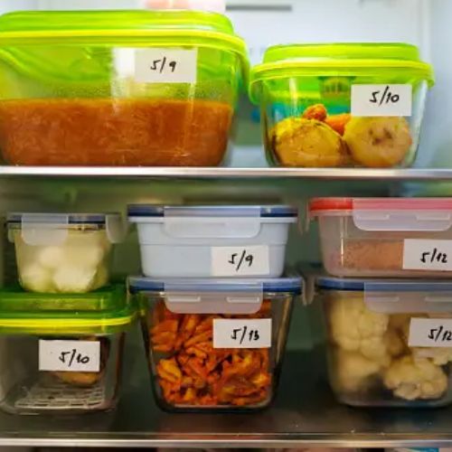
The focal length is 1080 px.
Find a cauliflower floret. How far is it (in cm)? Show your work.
Position in the image: (415, 379)
Edges: (384, 374), (447, 383)
Span in the image = sqrt((447 - 384)^2 + (383 - 374)^2) = 64 px
True span ≈ 5.8 cm
Depth = focal length * true span / span in the image = 1080 * 5.8 / 64 = 97.9 cm
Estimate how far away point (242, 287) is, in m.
0.97
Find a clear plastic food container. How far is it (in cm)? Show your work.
Position in the image: (341, 103)
Edges: (254, 101), (424, 101)
Span in the image = 424 - 254 = 170 px
True span ≈ 15.3 cm
Depth = focal length * true span / span in the image = 1080 * 15.3 / 170 = 97.2 cm
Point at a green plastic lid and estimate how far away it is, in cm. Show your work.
Position in the image: (341, 62)
Edges: (252, 70), (428, 64)
Span in the image = sqrt((428 - 252)^2 + (70 - 64)^2) = 176 px
True span ≈ 15.8 cm
Depth = focal length * true span / span in the image = 1080 * 15.8 / 176 = 97.0 cm
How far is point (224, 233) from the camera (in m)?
0.97
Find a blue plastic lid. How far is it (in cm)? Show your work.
Position in the image: (215, 284)
Edges: (128, 284), (300, 286)
Span in the image = sqrt((300 - 128)^2 + (286 - 284)^2) = 172 px
True span ≈ 15.4 cm
Depth = focal length * true span / span in the image = 1080 * 15.4 / 172 = 96.7 cm
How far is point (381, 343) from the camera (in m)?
0.99
